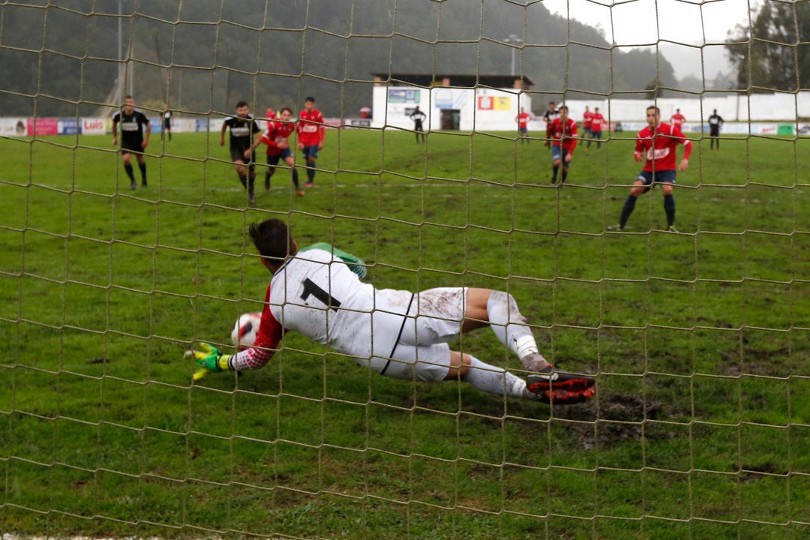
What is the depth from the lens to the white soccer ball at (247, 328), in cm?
524.2
